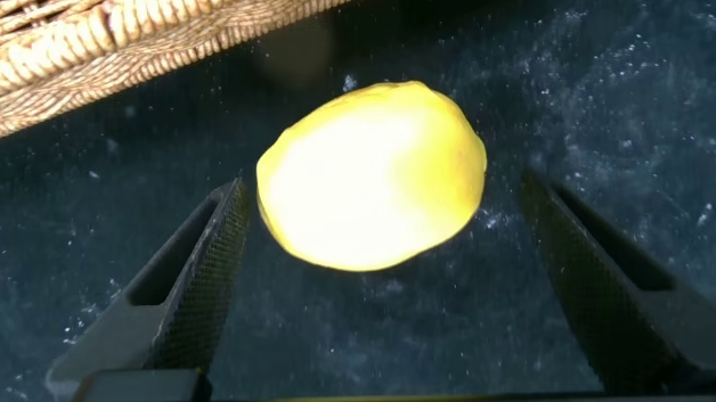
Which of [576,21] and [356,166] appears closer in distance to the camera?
[356,166]

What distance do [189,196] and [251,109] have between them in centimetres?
4.7

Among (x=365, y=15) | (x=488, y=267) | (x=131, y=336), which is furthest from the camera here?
(x=488, y=267)

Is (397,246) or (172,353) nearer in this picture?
(172,353)

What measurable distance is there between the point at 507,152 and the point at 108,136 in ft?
0.559

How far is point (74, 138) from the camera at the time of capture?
0.150 m

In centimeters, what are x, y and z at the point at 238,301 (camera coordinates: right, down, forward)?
(-5.7, 4.8, 17.7)

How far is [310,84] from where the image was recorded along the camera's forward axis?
0.492ft

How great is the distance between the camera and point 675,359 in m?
0.063

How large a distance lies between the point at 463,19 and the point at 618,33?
0.065 metres

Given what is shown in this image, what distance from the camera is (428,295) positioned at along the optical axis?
7.16 inches

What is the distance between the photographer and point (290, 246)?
0.388 feet

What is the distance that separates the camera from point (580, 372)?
0.662 feet

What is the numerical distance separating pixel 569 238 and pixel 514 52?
0.091 meters

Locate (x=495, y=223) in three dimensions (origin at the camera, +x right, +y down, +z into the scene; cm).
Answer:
(6.4, 1.1, 17.2)

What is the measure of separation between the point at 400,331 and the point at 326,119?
12.4 centimetres

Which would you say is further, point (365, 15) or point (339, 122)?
point (365, 15)

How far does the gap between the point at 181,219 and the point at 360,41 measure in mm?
109

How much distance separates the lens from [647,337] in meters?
0.068

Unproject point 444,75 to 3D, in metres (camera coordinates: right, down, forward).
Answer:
(0.035, -0.052, 0.152)

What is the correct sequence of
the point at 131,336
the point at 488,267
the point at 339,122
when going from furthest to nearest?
the point at 488,267 → the point at 339,122 → the point at 131,336

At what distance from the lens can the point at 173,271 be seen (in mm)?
84

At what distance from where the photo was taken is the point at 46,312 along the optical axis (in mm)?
172
